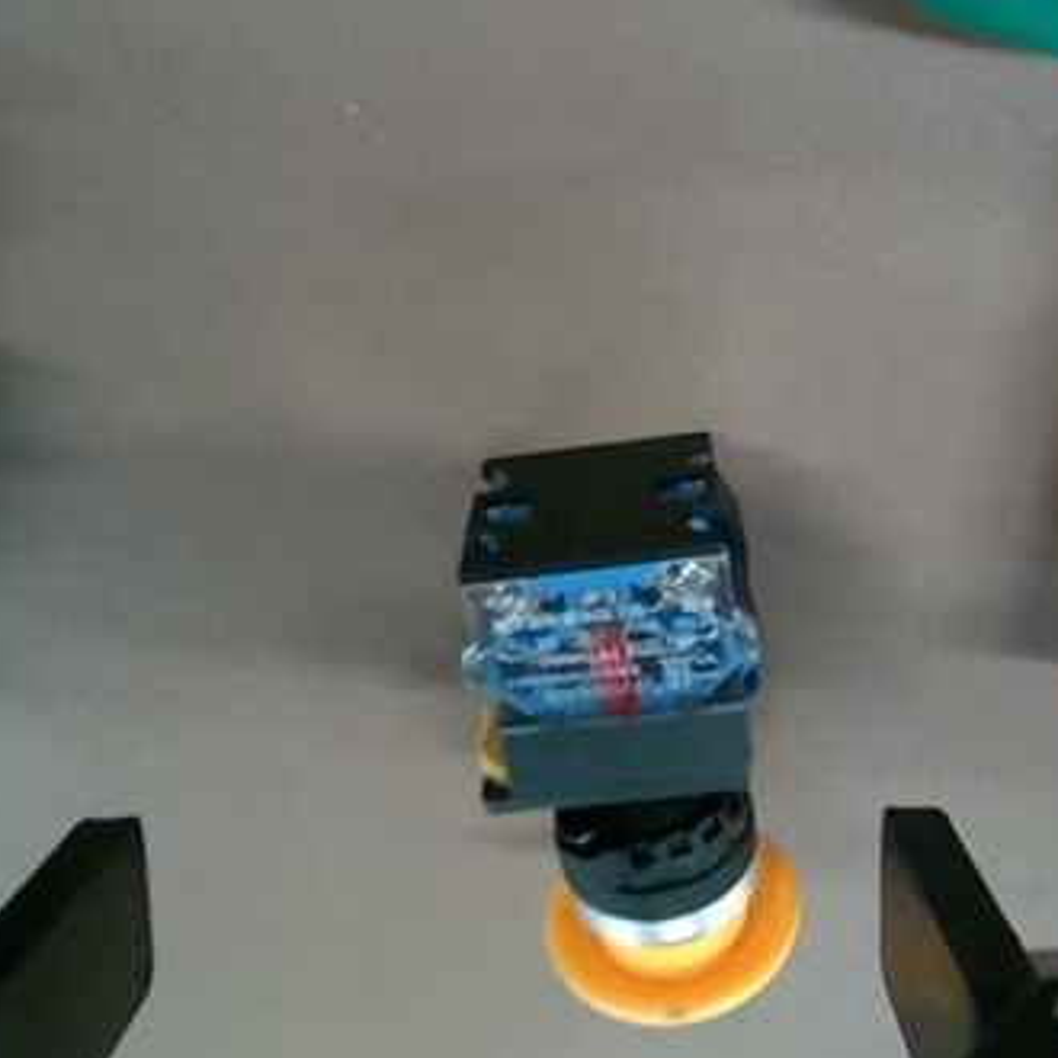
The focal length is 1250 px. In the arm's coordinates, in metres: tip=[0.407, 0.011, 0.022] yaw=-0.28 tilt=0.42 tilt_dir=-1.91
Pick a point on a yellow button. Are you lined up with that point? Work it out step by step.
Yellow button: at (623, 729)
Where the gripper would land: (536, 673)
Gap right in the picture: about 0.014 m
Gap up in the picture: about 0.020 m, ignoring height (the point only appears below the landing spot because of the viewpoint)
Picture right, in the arm's axes = (cos(yaw), sin(yaw)) = (cos(-0.28), sin(-0.28)) = (0.961, -0.276)
Picture up, in the arm's axes = (-sin(yaw), cos(yaw)) = (0.276, 0.961)
Move = gap right * picture right + gap up * picture up = 0.014 * (0.961, -0.276) + 0.020 * (0.276, 0.961) = (0.019, 0.015) m
New position = tip + move = (0.407, 0.011) + (0.019, 0.015) = (0.426, 0.026) m
Distance to move = sqrt(0.019^2 + 0.015^2) = 0.024 m
Lined up (within 0.02 m)? 0.024 >= 0.02, so no
